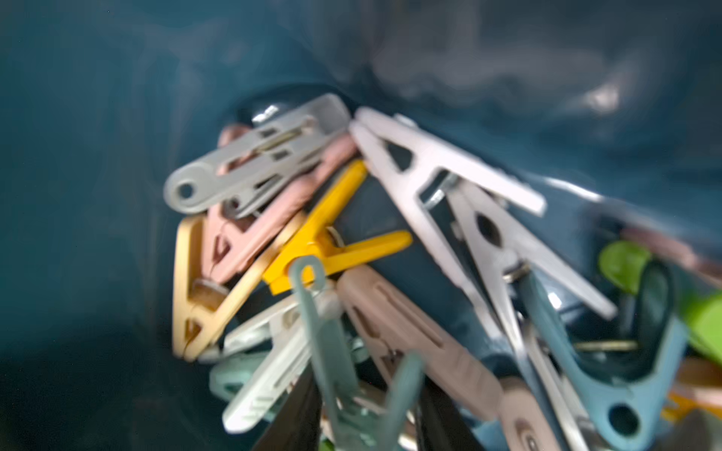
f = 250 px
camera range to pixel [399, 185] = 7cm
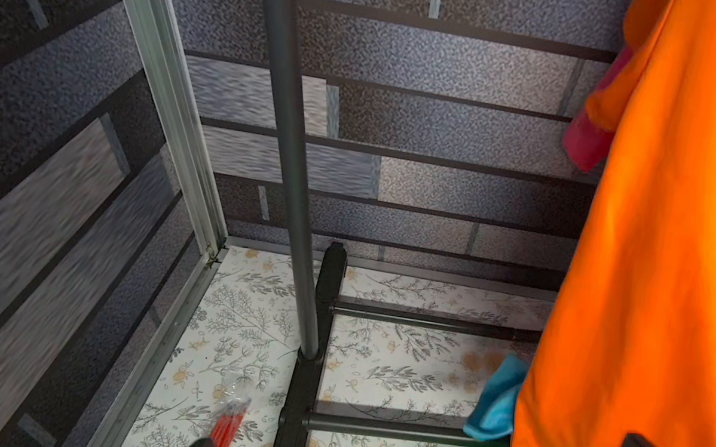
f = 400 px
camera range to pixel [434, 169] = 59cm
